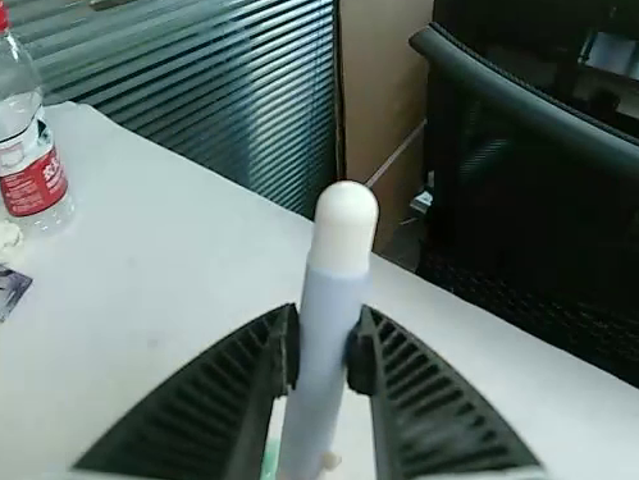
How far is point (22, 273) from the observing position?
53.8 cm

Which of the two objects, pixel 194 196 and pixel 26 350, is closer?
pixel 26 350

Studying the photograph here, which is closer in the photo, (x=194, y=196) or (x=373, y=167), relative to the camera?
(x=194, y=196)

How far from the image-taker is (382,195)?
4.778ft

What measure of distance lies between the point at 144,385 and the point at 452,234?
43.4 cm

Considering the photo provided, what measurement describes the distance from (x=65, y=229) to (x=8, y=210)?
5.5cm

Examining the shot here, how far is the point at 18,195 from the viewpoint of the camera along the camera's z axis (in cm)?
52.6

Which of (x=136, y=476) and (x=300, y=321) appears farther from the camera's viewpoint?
(x=300, y=321)

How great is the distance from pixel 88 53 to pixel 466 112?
0.54 metres

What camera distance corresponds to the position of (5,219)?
1.793ft

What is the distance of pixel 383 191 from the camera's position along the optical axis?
4.754 ft

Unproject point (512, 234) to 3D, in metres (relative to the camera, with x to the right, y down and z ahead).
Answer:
(0.225, -0.006, 0.662)

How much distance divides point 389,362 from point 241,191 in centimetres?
54.4

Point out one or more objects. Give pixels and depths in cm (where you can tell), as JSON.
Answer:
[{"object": "water bottle", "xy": [12, 126]}, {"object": "pen", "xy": [343, 214], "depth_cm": 12.7}, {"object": "dark chair", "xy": [562, 214], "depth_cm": 58.4}]

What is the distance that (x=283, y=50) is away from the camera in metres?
1.13

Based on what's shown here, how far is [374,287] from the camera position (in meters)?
0.55

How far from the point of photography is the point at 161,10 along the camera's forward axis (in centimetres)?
86.9

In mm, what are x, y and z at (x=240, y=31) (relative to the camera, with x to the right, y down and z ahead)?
(-139, -367, 1017)
